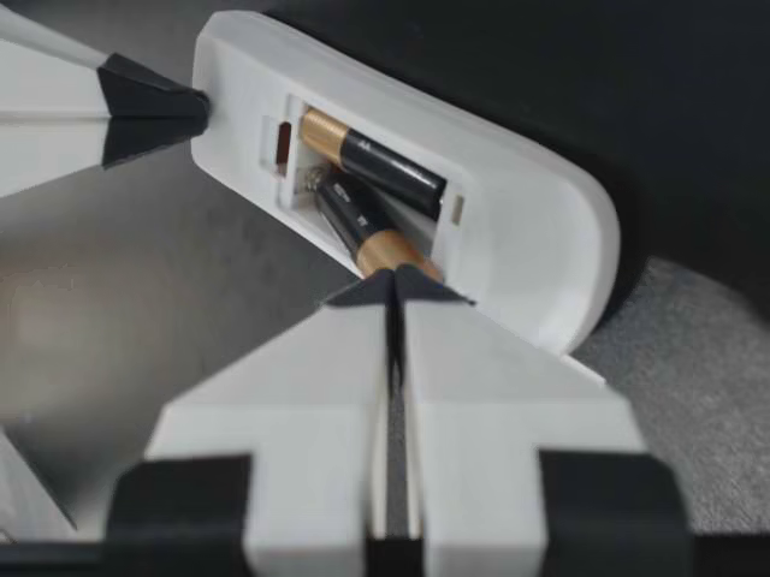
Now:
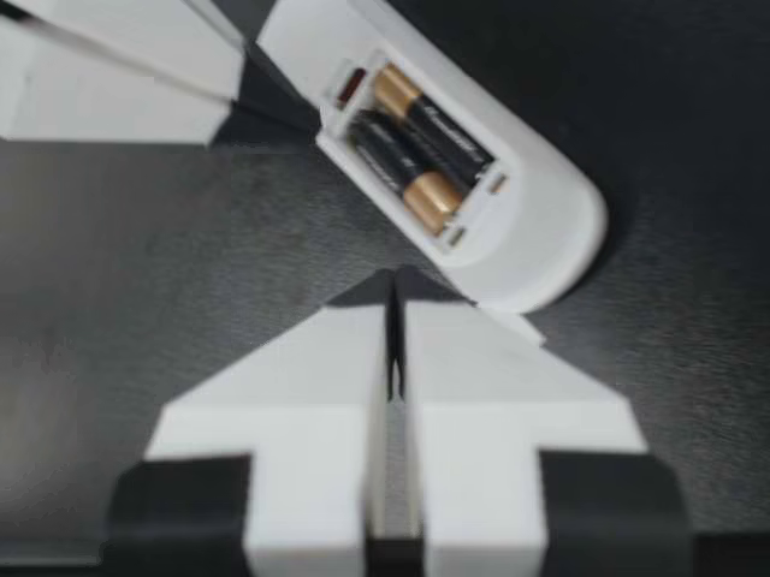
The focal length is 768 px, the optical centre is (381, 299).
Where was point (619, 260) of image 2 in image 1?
[652, 252]
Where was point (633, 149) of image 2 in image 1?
[621, 104]
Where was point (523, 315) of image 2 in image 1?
[568, 354]
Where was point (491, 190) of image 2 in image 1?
[454, 220]
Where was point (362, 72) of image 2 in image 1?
[288, 126]
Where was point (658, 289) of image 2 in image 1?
[715, 277]
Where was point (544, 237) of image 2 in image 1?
[538, 257]
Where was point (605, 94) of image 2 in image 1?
[565, 46]
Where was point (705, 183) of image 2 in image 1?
[728, 117]
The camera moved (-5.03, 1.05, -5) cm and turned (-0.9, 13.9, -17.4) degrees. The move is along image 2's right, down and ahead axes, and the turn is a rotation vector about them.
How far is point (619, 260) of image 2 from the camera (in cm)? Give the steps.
Same point in image 1: (652, 252)
Lens distortion: small
Corrected for the turn = (652, 252) rotated by (0.9, -13.9, 17.4) degrees = (461, 294)
Disparity in x = 461 - 619 = -158 px
Pixels from centre = 461 - 381 = 80 px
Depth = (focal length × move right - pixels from centre × move ahead) / disparity = (768 × (-5.03) - 80 × (-5)) / (-158) = (-3863.04 - (-400)) / (-158) = -3463.04 / (-158) = 21.9 cm
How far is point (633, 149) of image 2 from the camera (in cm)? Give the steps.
Same point in image 1: (621, 104)
Lens distortion: small
Corrected for the turn = (621, 104) rotated by (0.9, -13.9, 17.4) degrees = (477, 151)
Disparity in x = 477 - 633 = -156 px
Pixels from centre = 477 - 381 = 96 px
Depth = (focal length × move right - pixels from centre × move ahead) / disparity = (768 × (-5.03) - 96 × (-5)) / (-156) = (-3863.04 - (-480)) / (-156) = -3383.04 / (-156) = 21.7 cm
